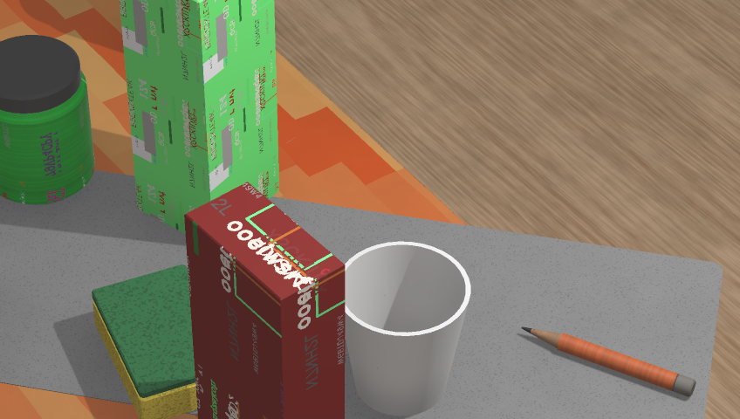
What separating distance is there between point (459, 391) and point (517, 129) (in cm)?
138.1

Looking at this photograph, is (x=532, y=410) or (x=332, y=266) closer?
(x=332, y=266)

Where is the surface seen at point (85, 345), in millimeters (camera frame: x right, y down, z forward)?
(-180, 86, 1330)

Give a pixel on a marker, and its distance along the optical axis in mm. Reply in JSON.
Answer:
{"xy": [617, 361], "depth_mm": 1310}

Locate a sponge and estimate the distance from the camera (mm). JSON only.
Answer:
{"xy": [151, 340], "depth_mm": 1291}

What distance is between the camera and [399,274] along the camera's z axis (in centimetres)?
129.3

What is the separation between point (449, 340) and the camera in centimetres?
124.7

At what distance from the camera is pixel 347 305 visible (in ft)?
4.18

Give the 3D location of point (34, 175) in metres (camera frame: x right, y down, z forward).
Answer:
(-0.223, -0.023, 1.402)

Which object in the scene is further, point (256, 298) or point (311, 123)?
point (311, 123)

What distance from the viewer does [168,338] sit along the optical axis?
4.239 ft

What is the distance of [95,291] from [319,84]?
56.06 inches

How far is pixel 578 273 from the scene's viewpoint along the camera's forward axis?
138.2 cm

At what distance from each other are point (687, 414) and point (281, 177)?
13.22 inches

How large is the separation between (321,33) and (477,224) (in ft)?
1.38

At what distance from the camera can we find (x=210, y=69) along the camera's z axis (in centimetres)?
130.2

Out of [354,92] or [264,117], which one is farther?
[354,92]

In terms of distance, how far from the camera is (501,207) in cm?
255.3

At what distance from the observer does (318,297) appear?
3.672 ft
